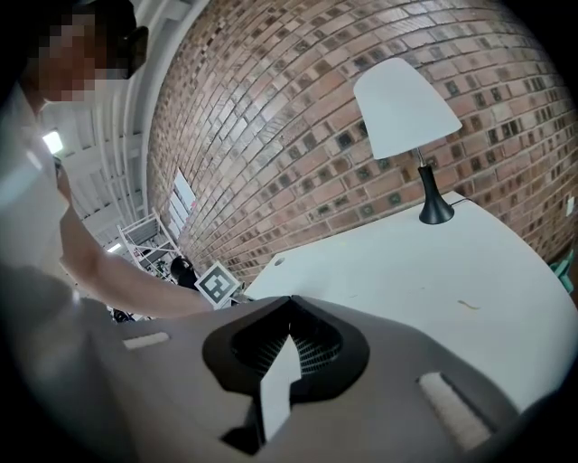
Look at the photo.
Operator: What's the range from the camera to the spot at x=228, y=262?
a. 67.6 cm
b. 177.6 cm
c. 109.6 cm
d. 287.8 cm
Robot: c
Operator: Which object, the spot at x=203, y=203 or the spot at x=335, y=121, has more distance to the camera?
a. the spot at x=335, y=121
b. the spot at x=203, y=203
Robot: b
Operator: I need the actual distance from the spot at x=335, y=121 to the spot at x=378, y=192, not the on-screen one.
a. 26.4 cm
b. 126.7 cm
c. 57.8 cm
d. 12.1 cm
Robot: a
